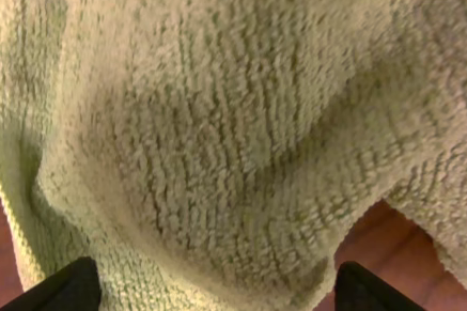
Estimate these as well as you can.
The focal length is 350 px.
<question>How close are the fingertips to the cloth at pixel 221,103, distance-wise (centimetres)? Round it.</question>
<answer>5</answer>
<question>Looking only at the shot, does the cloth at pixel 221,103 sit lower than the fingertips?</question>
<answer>no</answer>
